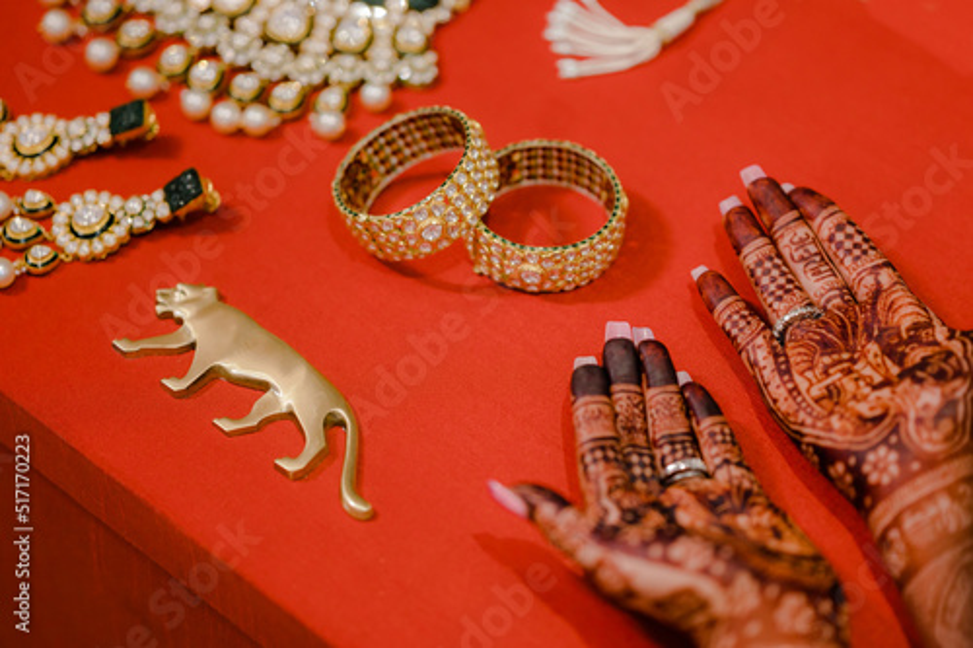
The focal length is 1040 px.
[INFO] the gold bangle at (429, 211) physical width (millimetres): 67
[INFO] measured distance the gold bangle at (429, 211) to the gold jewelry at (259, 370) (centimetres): 9.2
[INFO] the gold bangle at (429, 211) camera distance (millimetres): 413
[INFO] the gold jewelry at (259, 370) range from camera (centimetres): 41.1
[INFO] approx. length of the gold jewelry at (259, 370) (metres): 0.118
